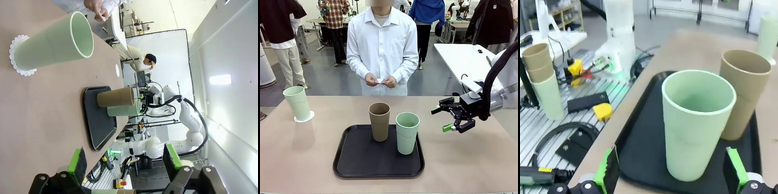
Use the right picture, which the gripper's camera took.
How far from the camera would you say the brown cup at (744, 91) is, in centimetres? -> Looks like 27.3 centimetres.
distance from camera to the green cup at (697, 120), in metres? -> Depth: 0.195 metres.
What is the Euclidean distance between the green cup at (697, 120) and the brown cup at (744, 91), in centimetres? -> About 12.8 centimetres.
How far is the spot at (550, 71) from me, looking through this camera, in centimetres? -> It's roughly 52.9 centimetres from the lens.
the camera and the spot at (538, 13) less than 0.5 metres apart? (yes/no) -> no
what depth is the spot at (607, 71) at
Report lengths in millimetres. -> Maybe 811 millimetres.
